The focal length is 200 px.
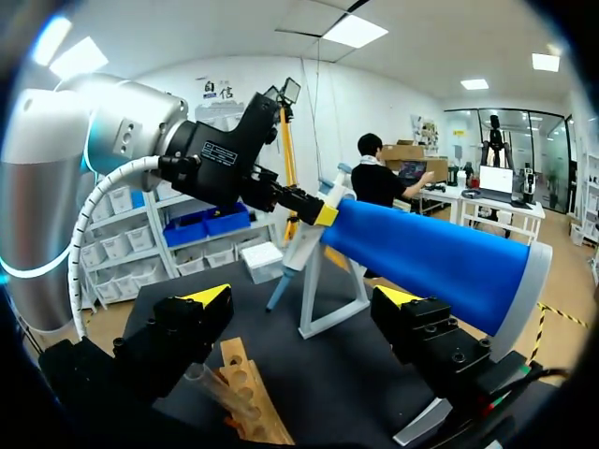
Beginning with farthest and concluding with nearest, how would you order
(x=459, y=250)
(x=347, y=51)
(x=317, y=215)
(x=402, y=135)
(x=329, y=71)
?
(x=402, y=135), (x=329, y=71), (x=347, y=51), (x=317, y=215), (x=459, y=250)

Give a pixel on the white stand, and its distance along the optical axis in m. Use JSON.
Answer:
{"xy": [330, 297], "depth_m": 0.451}

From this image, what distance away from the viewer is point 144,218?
5.608ft

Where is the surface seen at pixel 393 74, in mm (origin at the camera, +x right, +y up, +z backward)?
(1687, 2695, -2679)

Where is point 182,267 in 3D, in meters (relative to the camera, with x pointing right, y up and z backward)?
(-1.191, -0.482, -1.653)

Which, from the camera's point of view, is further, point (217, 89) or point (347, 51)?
point (347, 51)

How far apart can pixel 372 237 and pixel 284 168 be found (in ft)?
7.522

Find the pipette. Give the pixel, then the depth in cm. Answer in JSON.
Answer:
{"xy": [298, 245], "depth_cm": 24.3}

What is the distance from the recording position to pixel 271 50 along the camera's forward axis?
5.993 ft

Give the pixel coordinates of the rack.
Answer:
(251, 391)

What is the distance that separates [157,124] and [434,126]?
538.5 cm

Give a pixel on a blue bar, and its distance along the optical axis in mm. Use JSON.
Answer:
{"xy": [425, 262], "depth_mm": 141}

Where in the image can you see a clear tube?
(207, 387)

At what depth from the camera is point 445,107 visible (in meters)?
3.820

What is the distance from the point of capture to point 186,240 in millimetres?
1566

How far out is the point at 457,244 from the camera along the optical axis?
0.115 metres

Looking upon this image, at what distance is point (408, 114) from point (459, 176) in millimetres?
2724

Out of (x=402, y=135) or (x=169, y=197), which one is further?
(x=402, y=135)

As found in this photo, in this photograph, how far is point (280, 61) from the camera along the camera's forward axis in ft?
6.691

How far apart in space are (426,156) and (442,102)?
233.7cm

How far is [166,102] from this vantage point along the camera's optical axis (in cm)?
11.8

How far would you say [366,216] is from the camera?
0.212 meters
